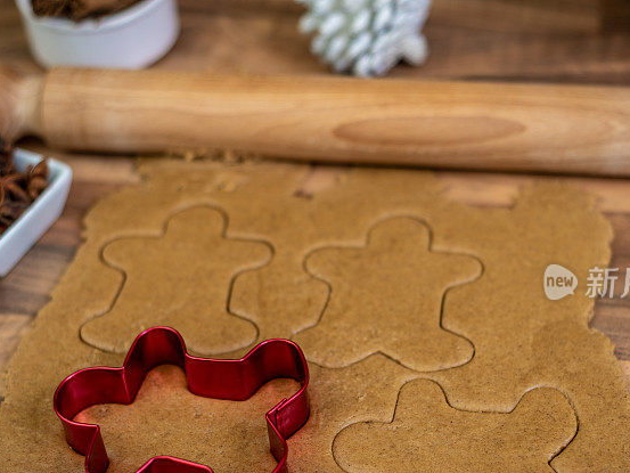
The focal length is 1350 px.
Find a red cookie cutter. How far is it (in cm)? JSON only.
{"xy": [198, 384], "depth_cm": 51.1}
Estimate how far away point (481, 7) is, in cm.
69.9
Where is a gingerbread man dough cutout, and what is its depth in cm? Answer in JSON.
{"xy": [465, 459], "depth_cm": 48.5}
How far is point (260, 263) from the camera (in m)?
0.561
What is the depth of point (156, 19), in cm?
66.1
